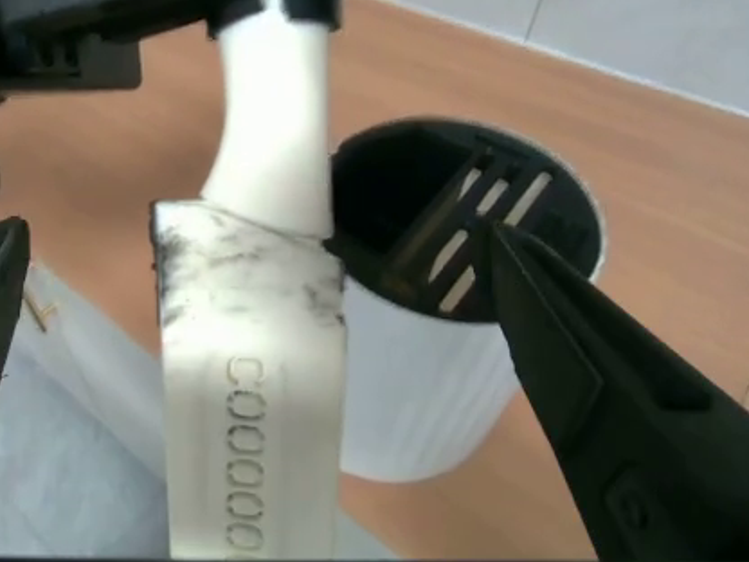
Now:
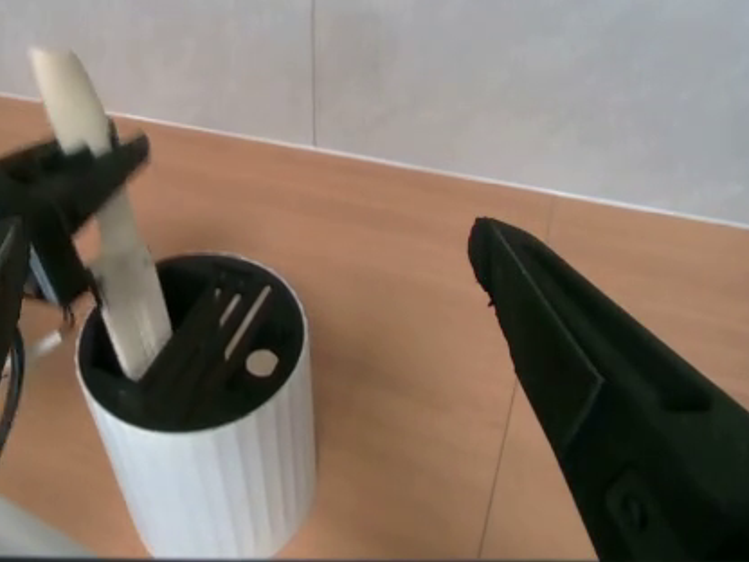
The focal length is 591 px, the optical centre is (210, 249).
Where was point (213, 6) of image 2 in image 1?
out of view
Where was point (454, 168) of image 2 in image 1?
[705, 86]
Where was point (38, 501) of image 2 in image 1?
hidden
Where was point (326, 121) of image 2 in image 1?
[551, 4]
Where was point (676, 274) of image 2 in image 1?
out of view
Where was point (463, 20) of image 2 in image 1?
out of view
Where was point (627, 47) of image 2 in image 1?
out of view
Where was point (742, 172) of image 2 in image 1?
out of view
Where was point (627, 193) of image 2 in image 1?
out of view
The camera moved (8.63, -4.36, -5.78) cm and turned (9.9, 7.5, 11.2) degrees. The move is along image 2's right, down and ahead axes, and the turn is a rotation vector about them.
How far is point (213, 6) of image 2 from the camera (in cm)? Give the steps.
In image 1: out of view, so can't triangulate
Estimated depth ≈ 77.5 cm
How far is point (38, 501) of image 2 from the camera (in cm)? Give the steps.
In image 1: hidden, so can't triangulate
Estimated depth ≈ 51.4 cm
